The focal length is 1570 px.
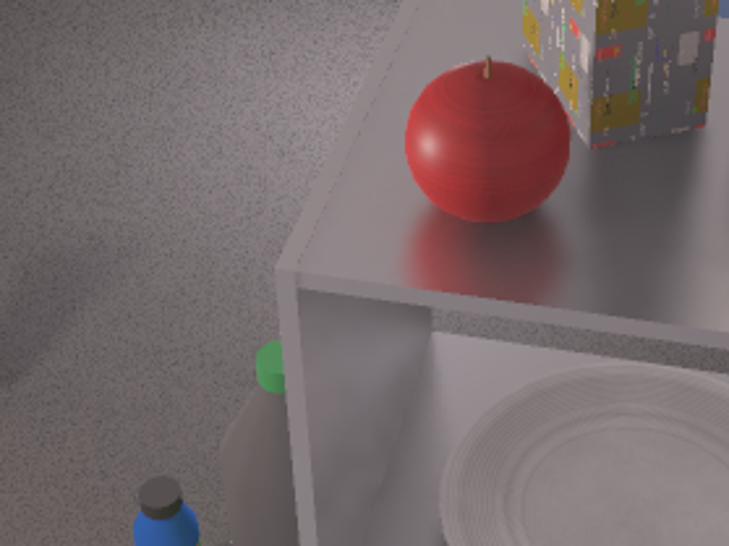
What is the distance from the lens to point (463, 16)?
0.846 meters

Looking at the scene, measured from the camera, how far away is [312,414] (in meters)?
0.753

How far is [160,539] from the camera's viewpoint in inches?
45.13

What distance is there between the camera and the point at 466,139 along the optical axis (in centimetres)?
66.3

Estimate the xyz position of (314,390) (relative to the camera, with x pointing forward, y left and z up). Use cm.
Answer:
(75.2, 2.3, -5.5)

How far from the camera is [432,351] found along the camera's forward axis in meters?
1.024

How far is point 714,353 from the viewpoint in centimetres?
139.9

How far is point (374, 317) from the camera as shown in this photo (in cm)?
86.0

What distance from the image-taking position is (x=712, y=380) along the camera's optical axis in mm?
973

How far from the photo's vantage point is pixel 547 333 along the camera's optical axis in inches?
56.26
